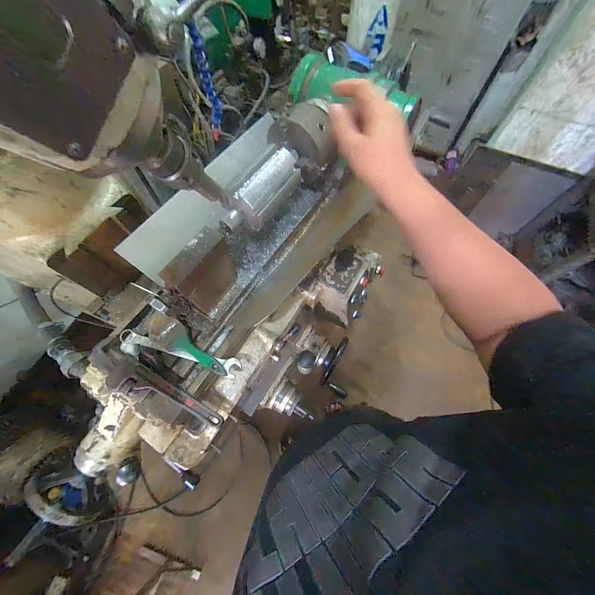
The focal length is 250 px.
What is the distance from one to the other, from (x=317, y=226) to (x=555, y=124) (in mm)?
2386

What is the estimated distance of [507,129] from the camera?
1920 mm

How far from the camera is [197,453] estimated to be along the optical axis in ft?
1.898

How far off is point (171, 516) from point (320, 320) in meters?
1.362

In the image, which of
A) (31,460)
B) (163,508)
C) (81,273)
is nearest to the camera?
(81,273)

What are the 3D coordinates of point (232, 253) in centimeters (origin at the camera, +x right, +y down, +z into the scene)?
(-17.0, -11.3, 65.9)

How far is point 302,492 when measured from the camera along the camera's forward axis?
33.0 centimetres

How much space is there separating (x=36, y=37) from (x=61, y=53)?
0.037 feet

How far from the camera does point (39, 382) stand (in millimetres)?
1529

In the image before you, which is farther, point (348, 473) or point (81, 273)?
point (81, 273)

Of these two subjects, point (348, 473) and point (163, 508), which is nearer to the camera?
point (348, 473)

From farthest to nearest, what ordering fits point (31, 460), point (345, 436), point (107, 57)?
1. point (31, 460)
2. point (345, 436)
3. point (107, 57)

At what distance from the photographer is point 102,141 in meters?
0.226

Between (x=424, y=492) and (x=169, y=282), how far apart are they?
494 millimetres

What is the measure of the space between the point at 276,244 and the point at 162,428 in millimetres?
509

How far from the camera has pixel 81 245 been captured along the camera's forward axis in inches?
26.63

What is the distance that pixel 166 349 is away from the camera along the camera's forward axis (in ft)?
1.837

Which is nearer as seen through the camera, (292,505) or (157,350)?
(292,505)

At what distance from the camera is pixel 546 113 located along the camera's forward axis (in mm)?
1788

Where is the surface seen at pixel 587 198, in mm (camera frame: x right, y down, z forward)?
(2016, -689, 1765)

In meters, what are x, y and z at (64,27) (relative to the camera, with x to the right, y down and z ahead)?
(-0.136, -0.158, 0.148)

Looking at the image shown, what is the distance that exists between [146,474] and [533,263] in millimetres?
2964

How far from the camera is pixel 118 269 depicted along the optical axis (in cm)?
80.3
